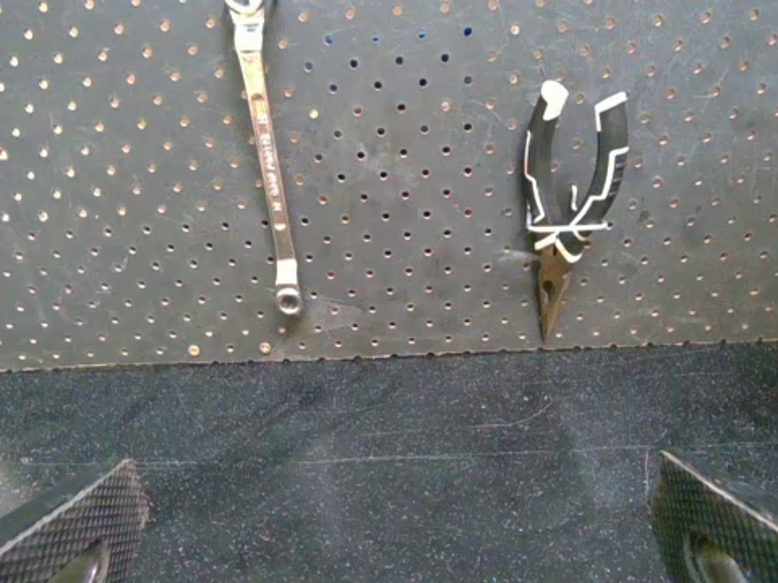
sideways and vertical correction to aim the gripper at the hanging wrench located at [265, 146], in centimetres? Left 8.3 cm, then up 1.5 cm
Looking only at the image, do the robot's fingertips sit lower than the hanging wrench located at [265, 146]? Yes
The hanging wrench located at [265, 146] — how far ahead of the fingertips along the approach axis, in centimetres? 23.3 cm
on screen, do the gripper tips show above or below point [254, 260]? Below
